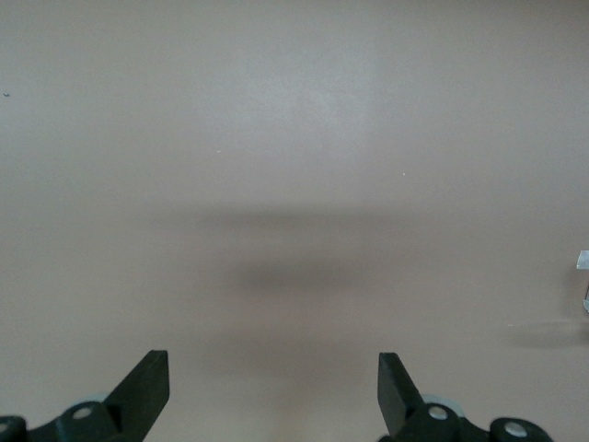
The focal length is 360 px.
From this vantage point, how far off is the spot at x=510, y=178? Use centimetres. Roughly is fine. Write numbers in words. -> Fifty-three centimetres
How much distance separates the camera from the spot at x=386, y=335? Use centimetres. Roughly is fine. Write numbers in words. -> Fifty-nine centimetres
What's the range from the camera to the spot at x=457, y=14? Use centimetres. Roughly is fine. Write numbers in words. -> Forty-eight centimetres
